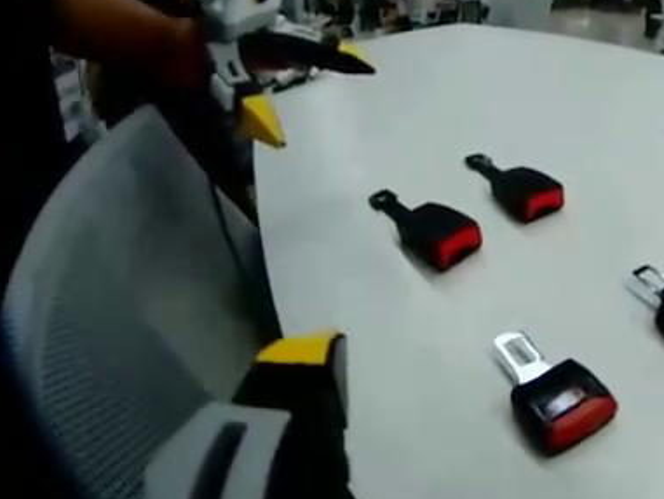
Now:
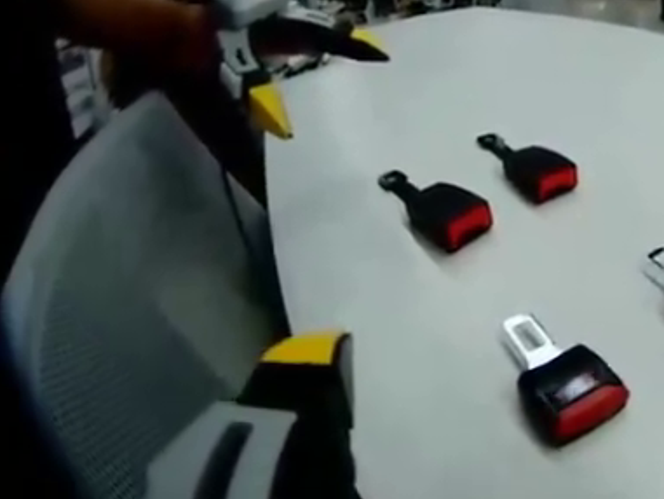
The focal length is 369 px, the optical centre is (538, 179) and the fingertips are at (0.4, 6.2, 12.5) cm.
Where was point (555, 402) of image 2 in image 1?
[547, 413]
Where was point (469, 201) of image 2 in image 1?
[459, 221]
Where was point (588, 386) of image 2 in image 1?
[578, 398]
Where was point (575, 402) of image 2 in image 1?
[567, 413]
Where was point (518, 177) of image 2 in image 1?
[506, 197]
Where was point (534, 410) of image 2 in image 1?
[527, 422]
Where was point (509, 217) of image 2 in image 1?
[498, 236]
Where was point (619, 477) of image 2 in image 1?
[610, 486]
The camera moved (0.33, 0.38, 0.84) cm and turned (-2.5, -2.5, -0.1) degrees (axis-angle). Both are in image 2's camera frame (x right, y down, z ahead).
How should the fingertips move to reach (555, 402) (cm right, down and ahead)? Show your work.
In image 1: (547, 413)
Lens distortion: too large to triangulate
Depth ≈ 16.3 cm
Right of the camera ≈ 0.9 cm
Down from the camera ≈ 11.3 cm
From the fingertips = (right, down, depth) - fingertips = (0.9, 11.3, 16.3) - (0.4, 6.2, 12.5) = (0.5, 5.1, 3.8) cm
Is that point where the fingertips would close? no
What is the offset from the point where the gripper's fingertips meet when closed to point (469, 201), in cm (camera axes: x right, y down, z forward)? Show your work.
In image 1: (459, 221)
Lens distortion: small
With the camera's turn undone = (459, 221) rotated by (2.5, 2.5, 0.1) degrees = (476, 204)
Parallax in x = 476 - 469 = 7 px, too small to triangulate
Depth ≈ 30.1 cm
Right of the camera = (x - centre x) · depth / focal length = (469 - 538) · 30.1 / 369 = -5.6 cm
Down from the camera = (y - centre y) · depth / focal length = (201 - 179) · 30.1 / 369 = 1.8 cm
From the fingertips = (right, down, depth) - fingertips = (-5.6, 1.8, 30.1) - (0.4, 6.2, 12.5) = (-6.0, -4.4, 17.6) cm
Is that point where the fingertips would close? no
